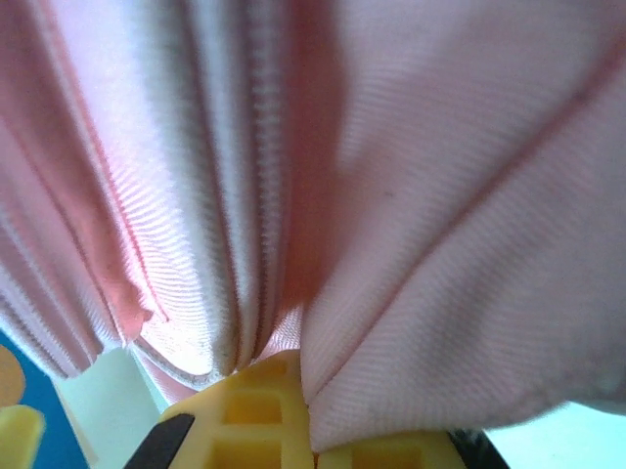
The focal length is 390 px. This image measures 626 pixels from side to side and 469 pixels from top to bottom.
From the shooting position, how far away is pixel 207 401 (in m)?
0.07

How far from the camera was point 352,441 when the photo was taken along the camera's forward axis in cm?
5.7

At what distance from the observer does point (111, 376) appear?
734 mm

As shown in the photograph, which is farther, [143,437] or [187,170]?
[143,437]

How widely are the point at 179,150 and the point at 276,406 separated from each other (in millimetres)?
49

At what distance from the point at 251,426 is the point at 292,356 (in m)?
0.03

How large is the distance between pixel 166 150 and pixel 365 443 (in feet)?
0.18

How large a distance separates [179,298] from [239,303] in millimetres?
13

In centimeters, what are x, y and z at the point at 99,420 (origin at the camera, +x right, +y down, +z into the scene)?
(-38.9, 34.2, 69.9)

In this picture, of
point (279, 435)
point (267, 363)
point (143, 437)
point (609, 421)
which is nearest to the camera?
point (279, 435)

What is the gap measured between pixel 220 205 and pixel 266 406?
0.124 ft

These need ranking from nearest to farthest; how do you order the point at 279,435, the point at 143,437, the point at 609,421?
the point at 279,435, the point at 609,421, the point at 143,437

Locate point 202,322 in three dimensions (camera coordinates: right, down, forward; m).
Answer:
(-0.024, 0.019, 0.083)

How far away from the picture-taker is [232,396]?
7.0cm

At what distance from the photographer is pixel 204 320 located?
83 millimetres

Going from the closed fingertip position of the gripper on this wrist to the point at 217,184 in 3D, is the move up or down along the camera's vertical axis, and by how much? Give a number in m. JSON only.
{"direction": "up", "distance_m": 0.042}

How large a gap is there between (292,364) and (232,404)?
16 mm

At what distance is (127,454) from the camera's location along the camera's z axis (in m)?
0.70

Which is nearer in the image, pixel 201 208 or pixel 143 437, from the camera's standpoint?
pixel 201 208

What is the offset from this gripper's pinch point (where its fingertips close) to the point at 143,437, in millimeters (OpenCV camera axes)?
(-319, 350, 626)

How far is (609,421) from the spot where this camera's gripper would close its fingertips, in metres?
0.09

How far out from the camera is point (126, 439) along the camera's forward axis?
2.320 feet

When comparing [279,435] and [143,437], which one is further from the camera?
[143,437]

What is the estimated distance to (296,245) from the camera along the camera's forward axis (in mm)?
79

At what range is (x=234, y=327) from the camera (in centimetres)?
8.5

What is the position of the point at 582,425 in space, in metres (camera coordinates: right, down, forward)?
(0.084, 0.059, 0.118)

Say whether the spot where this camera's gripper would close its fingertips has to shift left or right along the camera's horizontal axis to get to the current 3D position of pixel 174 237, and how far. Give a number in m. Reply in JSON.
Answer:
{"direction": "left", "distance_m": 0.026}
